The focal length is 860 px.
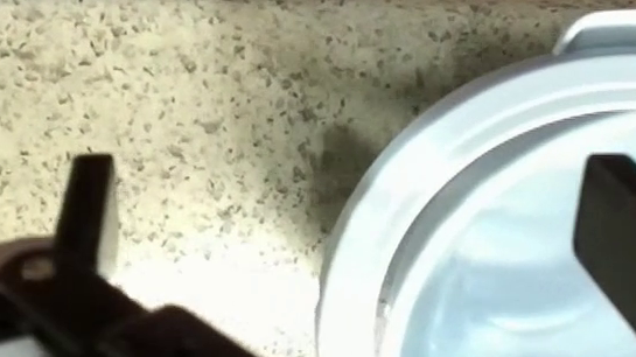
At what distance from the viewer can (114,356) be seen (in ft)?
0.295

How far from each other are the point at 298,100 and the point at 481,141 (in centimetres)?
9.4

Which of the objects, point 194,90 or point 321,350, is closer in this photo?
point 321,350

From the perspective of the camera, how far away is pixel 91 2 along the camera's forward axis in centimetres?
30.9

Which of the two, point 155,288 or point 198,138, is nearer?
point 198,138

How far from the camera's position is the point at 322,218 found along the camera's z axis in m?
0.364

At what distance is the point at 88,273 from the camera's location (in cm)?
11.3

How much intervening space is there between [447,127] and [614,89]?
0.049 metres

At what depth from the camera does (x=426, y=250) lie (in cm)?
27.7

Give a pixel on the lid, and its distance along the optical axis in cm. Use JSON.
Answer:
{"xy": [511, 261], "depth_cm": 37.9}

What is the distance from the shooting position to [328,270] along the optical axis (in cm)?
28.5

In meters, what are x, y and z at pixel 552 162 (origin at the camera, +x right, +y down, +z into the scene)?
(0.069, -0.005, 0.272)

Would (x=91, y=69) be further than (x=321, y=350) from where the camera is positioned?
Yes

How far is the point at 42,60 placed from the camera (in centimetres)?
31.3

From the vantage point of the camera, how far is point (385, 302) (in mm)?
286

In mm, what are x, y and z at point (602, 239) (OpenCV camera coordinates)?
(49, 10, 163)

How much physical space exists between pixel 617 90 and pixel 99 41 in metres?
0.178
